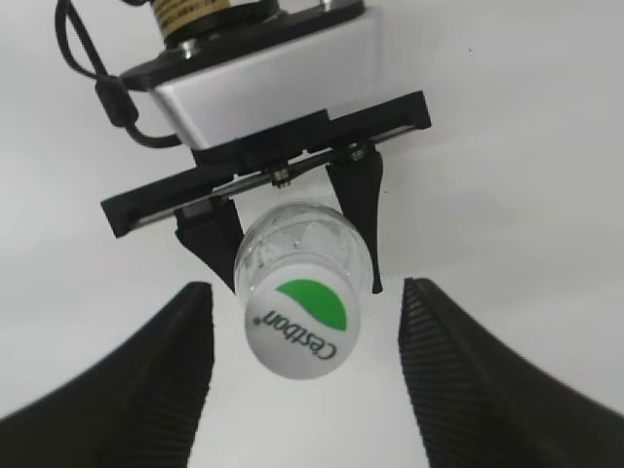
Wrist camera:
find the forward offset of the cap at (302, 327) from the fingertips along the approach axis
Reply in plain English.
For the fingertips to be even with the cap at (302, 327), the arm must advance 0.3 in.
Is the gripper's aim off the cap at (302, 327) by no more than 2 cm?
Yes.
